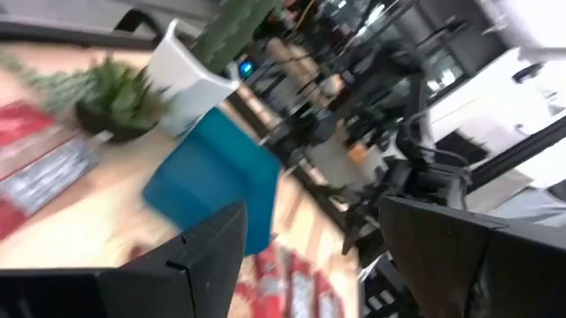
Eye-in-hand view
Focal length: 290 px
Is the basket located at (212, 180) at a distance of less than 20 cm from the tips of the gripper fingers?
no

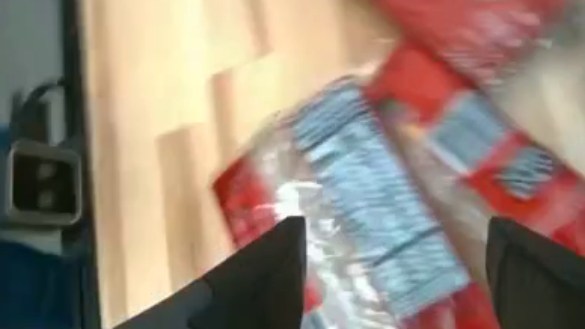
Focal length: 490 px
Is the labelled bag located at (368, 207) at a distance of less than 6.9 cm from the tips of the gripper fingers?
no

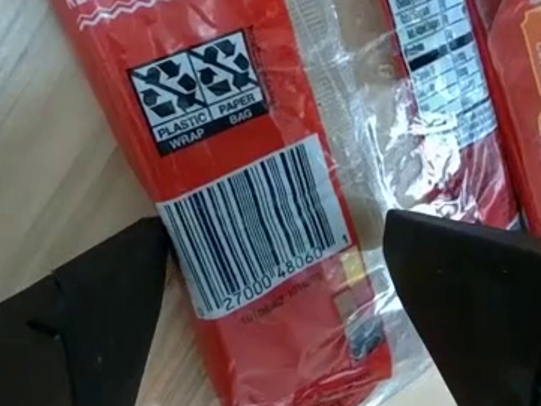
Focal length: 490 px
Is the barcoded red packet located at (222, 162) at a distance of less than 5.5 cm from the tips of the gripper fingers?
yes

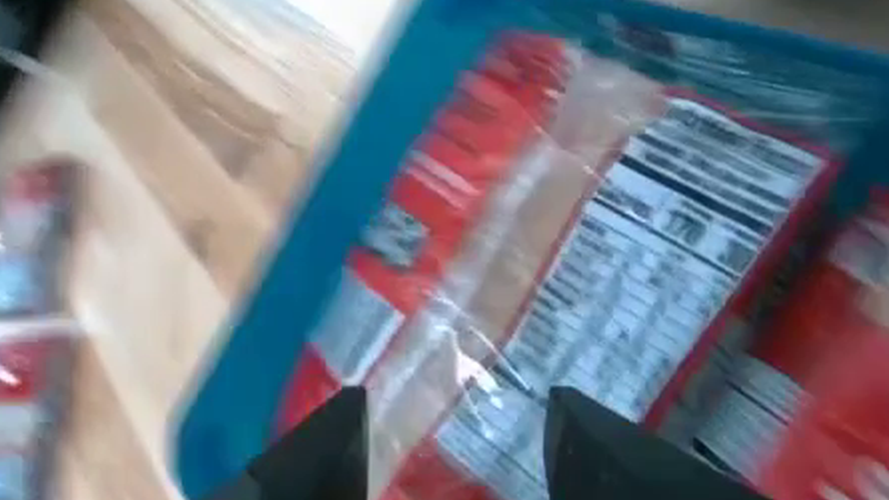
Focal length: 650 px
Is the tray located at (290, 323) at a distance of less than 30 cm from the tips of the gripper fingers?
yes

